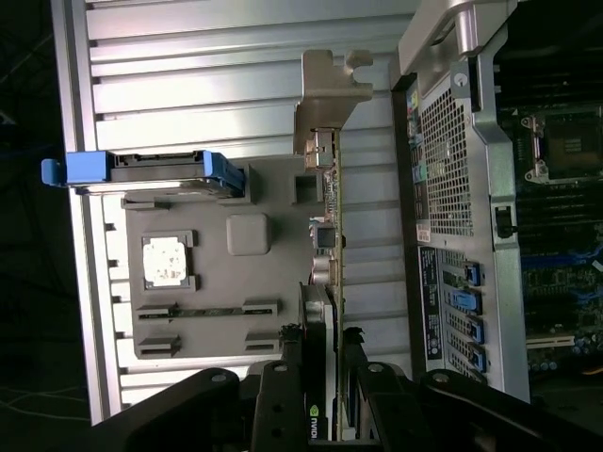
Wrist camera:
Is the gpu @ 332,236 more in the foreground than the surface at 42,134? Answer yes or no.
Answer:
Yes
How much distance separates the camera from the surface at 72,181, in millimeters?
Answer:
241 millimeters
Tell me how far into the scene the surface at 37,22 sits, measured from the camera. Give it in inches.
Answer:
50.5 inches
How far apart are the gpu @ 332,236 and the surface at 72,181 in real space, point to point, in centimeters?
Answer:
18.8 centimeters
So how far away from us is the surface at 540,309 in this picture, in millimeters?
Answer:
380 millimeters
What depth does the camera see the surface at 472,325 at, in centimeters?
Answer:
26.7 centimeters
